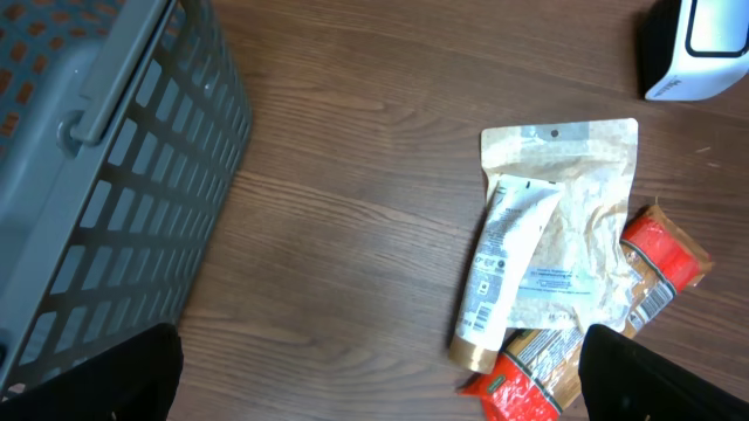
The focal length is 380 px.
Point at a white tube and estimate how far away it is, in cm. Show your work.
Position in the image: (527, 197)
Opposite edges: (459, 364), (533, 179)
Span in the image = sqrt((533 - 459)^2 + (364 - 179)^2) = 199 px
Physical span: about 21.2 cm
Distance from the camera = focal length * physical span / span in the image = 380 * 21.2 / 199 = 40.5 cm
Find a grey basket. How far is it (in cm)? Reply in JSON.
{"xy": [125, 105], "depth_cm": 18.5}
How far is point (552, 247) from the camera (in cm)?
39.5
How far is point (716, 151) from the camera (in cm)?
46.6
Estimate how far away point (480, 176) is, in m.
0.453
